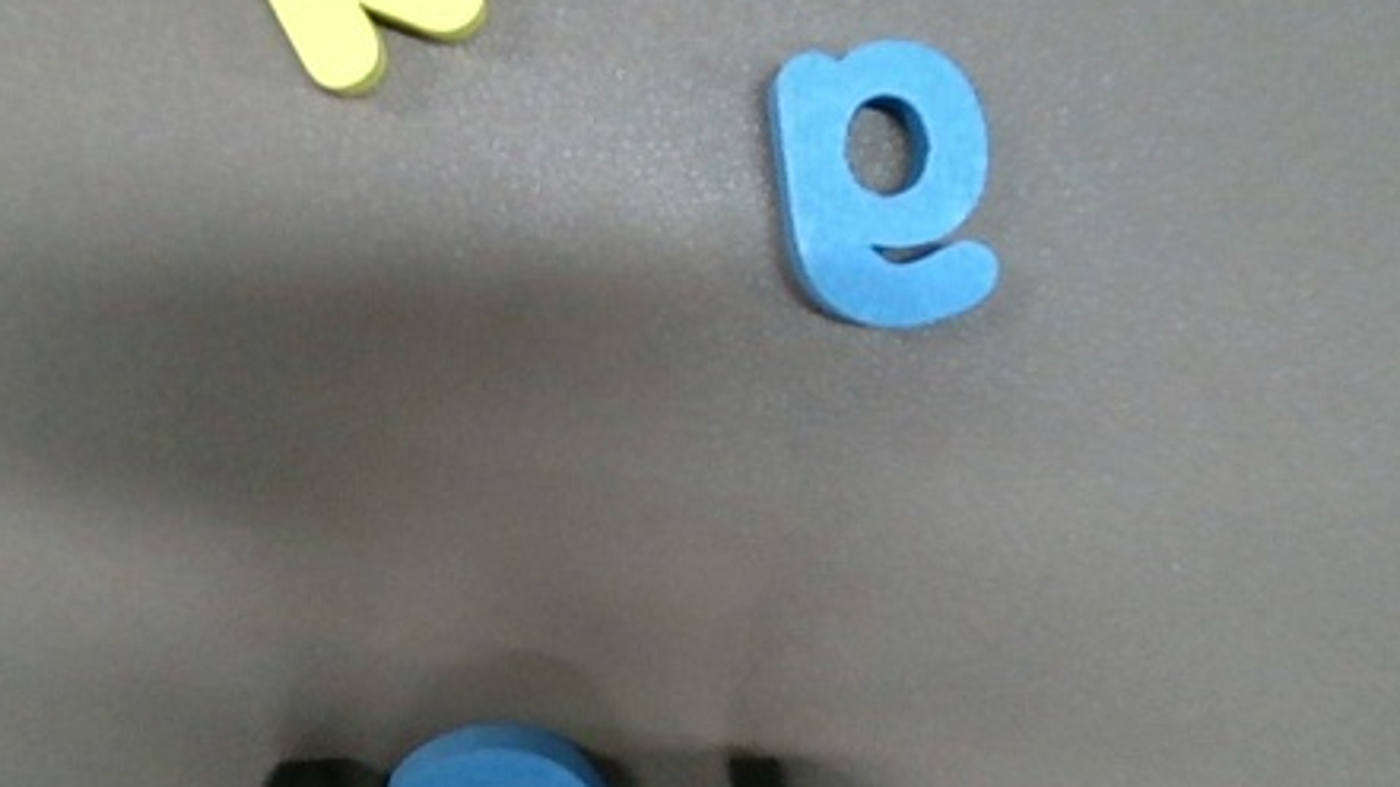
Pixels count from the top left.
Can the hand, opened 4.2 cm, get around the small blue foam letter located at (842,223)? Return a boolean.
Answer: True
